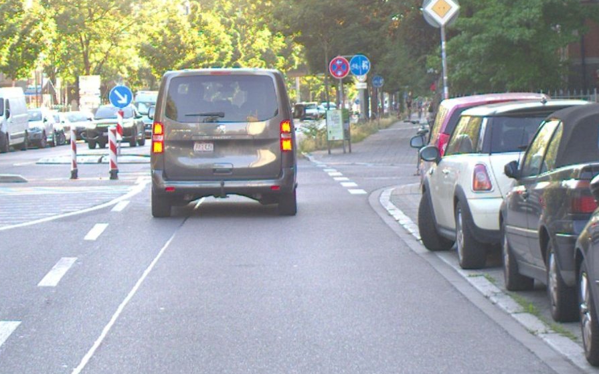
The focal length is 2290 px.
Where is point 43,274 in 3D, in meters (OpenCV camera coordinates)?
(-2.29, 0.77, 20.43)

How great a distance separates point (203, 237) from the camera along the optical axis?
26.0 m

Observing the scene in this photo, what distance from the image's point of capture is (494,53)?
66.3 m

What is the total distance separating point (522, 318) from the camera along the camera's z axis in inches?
646

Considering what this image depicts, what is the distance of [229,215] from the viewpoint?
3038cm

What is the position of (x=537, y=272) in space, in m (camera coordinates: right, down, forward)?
(1.81, 0.65, 17.62)

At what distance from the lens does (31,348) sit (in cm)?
1439

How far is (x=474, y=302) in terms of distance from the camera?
57.0 feet

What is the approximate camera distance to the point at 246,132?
28153 mm

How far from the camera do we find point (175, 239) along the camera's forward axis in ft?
83.3

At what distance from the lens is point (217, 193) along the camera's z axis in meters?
28.1
